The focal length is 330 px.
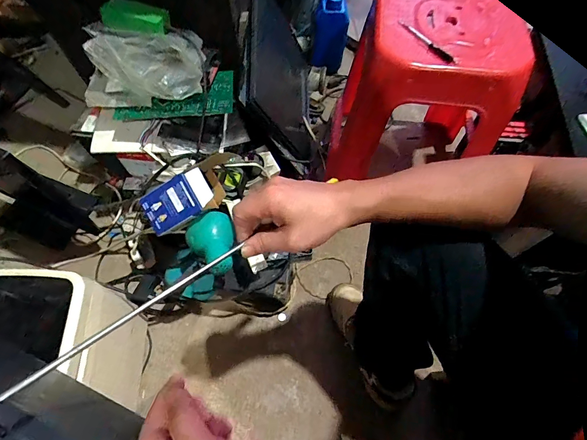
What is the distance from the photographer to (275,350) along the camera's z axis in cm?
75.4

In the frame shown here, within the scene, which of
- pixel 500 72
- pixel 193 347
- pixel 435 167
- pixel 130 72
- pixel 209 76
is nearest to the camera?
pixel 435 167

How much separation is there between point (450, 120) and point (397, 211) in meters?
0.592

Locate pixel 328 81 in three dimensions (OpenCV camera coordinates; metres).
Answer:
(0.098, -0.388, 0.930)

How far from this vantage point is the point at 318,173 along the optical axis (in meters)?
0.939

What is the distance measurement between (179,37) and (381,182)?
50.7 centimetres

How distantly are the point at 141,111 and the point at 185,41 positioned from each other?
0.165 m

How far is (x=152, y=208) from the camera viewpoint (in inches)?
25.86

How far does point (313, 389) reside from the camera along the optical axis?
71.8 centimetres

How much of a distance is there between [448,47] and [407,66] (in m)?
0.061

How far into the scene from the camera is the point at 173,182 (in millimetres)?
641

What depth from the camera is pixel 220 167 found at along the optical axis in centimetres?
71.1

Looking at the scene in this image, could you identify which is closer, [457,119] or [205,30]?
[205,30]

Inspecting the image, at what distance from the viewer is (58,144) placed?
1.033m

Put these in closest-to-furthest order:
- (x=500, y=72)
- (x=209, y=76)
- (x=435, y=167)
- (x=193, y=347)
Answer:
(x=435, y=167)
(x=500, y=72)
(x=209, y=76)
(x=193, y=347)

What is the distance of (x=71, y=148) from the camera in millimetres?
930

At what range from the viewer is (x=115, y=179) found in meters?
0.925

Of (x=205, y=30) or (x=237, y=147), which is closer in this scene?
(x=205, y=30)

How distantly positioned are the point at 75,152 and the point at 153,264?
0.400m

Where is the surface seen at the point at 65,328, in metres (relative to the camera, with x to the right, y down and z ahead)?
(-0.349, 0.166, 0.506)

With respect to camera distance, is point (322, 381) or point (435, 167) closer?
point (435, 167)

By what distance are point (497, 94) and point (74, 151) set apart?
1015mm

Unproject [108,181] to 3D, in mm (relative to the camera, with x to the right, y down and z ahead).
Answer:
(-519, -107, 931)
